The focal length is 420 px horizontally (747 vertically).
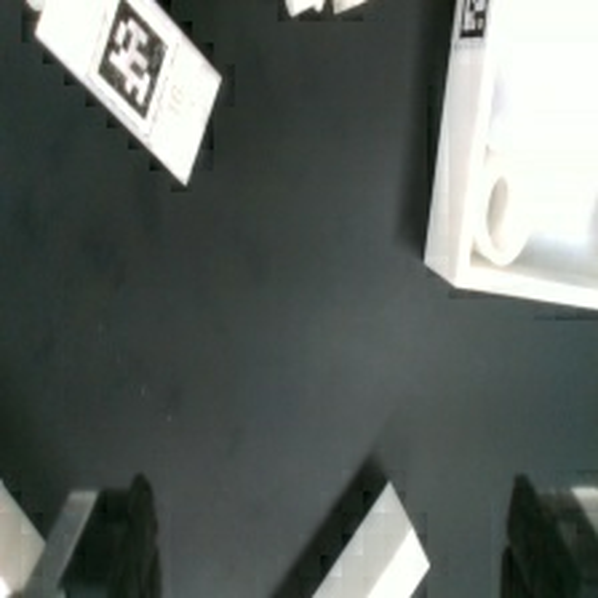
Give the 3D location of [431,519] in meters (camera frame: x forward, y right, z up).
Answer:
(0.280, 0.085, -0.084)

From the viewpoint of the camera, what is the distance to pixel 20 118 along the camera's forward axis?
186 millimetres

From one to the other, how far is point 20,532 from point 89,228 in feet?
0.286

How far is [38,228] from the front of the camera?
0.637 feet

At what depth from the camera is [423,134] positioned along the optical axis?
23.7 cm

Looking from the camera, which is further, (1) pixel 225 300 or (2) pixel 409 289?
(2) pixel 409 289

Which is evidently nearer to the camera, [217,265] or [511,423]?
[217,265]

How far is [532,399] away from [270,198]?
197 mm

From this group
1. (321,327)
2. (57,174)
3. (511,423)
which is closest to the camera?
(57,174)

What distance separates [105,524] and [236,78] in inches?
6.16

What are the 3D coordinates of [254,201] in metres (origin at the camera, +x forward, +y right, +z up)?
(0.218, -0.025, 0.027)

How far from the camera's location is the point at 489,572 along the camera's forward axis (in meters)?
0.300

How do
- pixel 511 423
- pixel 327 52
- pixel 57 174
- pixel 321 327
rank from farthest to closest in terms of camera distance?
pixel 511 423 > pixel 321 327 > pixel 327 52 > pixel 57 174

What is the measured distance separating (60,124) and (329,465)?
0.173m

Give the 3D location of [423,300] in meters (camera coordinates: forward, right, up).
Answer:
(0.253, 0.072, -0.002)

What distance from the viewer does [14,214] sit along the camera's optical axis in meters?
0.191

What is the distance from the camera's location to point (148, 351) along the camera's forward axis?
215 mm

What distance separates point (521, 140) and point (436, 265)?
72 mm

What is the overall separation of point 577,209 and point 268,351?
0.676 ft

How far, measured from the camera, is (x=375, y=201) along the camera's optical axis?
236 mm

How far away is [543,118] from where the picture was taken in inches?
10.04

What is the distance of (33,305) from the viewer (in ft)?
0.650

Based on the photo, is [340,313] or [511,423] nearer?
[340,313]
